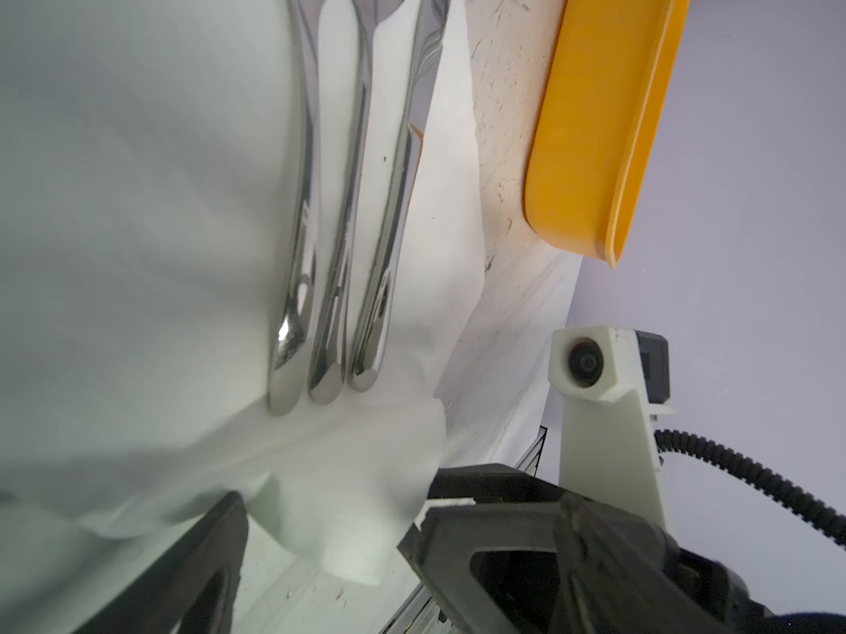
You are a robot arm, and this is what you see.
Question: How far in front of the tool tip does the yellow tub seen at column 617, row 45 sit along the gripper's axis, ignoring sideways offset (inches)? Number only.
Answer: 8.1

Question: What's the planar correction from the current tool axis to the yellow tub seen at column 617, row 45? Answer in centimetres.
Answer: right by 13.5 and up by 12.7

